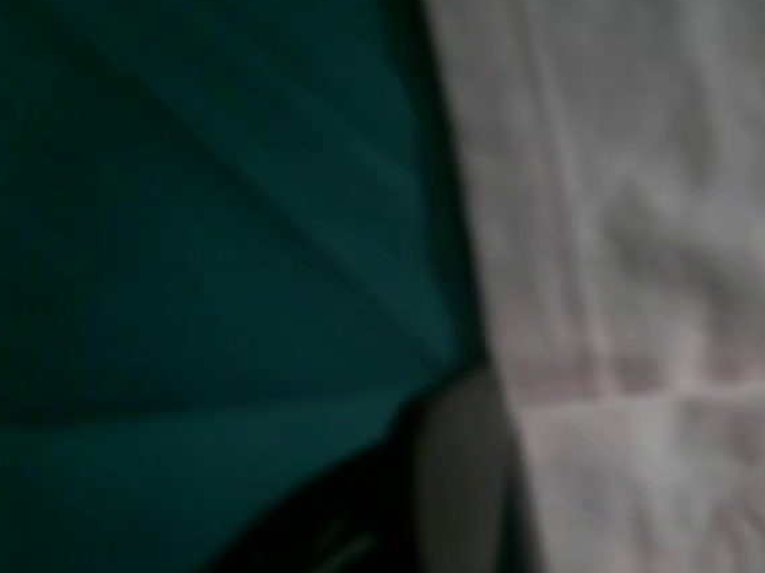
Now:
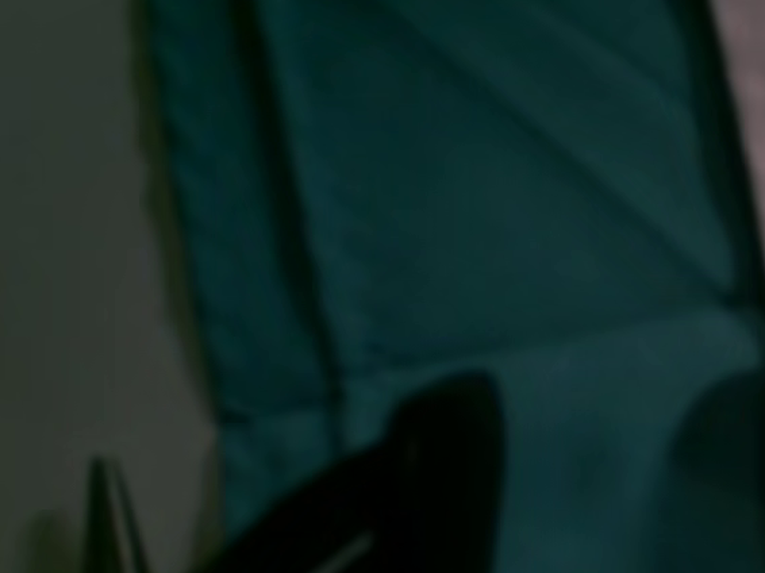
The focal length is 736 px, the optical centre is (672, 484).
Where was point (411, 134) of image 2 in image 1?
[78, 162]
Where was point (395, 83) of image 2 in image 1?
[64, 104]
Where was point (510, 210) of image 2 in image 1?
[195, 257]
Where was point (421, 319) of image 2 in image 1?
[66, 371]
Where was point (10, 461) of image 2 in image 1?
out of view
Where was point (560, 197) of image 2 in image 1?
[257, 250]
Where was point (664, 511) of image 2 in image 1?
out of view
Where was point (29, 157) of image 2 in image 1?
out of view
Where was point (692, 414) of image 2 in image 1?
hidden
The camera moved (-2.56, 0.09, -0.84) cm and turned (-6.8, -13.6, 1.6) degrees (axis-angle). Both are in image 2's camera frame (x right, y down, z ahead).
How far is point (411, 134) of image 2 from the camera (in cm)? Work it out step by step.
In image 1: (78, 162)
Lens distortion: too large to triangulate
Estimated depth ~ 18.0 cm
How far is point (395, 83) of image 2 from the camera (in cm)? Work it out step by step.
In image 1: (64, 104)
Lens distortion: too large to triangulate
Estimated depth ~ 18.0 cm
